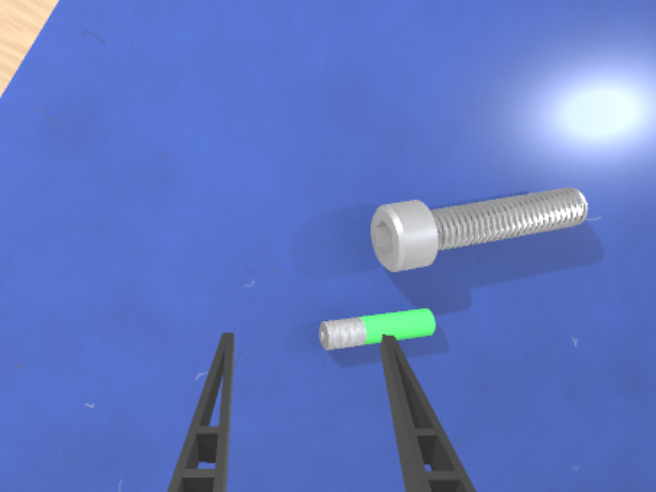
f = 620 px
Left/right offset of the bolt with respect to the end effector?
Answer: 6.5 centimetres to the right
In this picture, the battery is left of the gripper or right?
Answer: Right
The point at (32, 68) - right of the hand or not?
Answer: No
